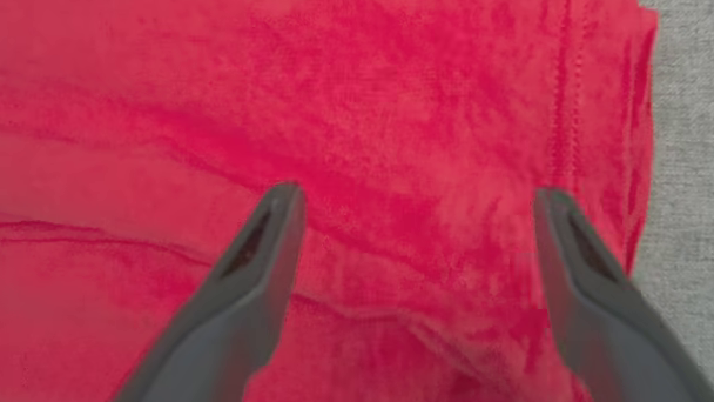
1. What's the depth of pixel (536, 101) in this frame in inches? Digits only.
5.7
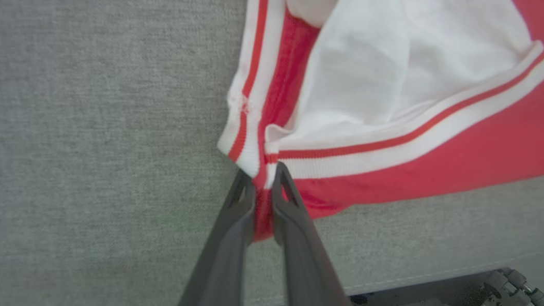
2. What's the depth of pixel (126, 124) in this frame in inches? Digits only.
3.8
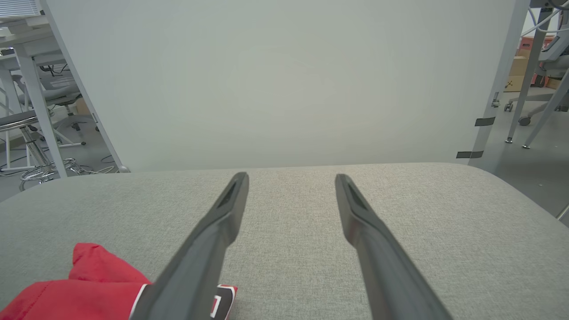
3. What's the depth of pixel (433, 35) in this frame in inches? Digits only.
18.5
